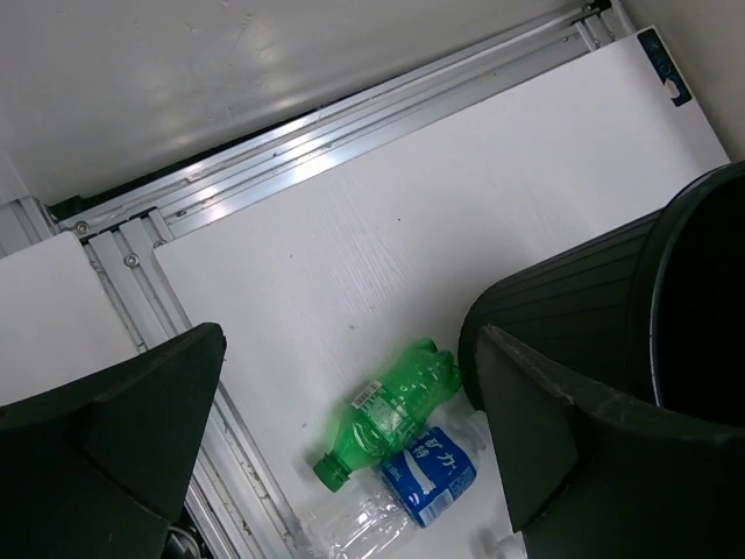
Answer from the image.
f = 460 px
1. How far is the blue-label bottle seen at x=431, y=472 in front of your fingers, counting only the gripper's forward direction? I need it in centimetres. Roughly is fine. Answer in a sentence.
Depth-wise, along the approach, the blue-label bottle seen at x=431, y=472 lies in front of the fingers by 4 cm.
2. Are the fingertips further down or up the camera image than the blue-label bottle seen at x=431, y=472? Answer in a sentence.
In the camera image, the fingertips appear further up.
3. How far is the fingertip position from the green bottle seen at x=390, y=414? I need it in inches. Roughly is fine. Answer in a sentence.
Measured from the fingertips, the green bottle seen at x=390, y=414 is 11 in away.
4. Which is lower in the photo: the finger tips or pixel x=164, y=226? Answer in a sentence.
The finger tips are lower in the photo.
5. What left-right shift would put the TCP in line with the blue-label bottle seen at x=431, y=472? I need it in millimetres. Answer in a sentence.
To line the gripper up with the blue-label bottle seen at x=431, y=472, it needs to move 64 mm right.
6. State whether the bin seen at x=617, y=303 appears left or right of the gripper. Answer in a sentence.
Measured against the claw, the bin seen at x=617, y=303 lies right.
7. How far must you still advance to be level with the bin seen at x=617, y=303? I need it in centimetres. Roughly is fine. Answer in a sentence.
Along the tool axis, the bin seen at x=617, y=303 sits beyond the tool tip by 7 cm.
